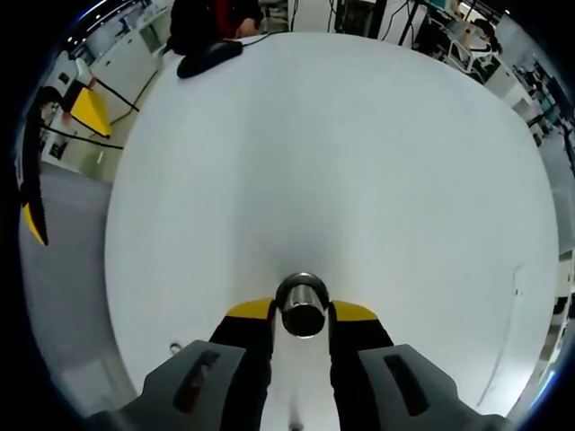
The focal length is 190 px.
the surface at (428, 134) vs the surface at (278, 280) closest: The surface at (278, 280).
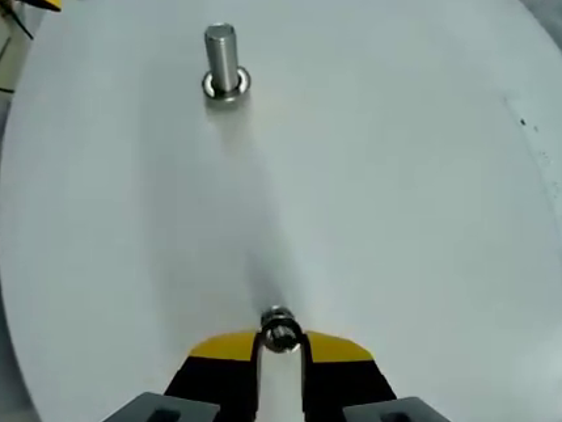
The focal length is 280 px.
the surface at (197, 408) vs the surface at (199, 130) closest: The surface at (197, 408).
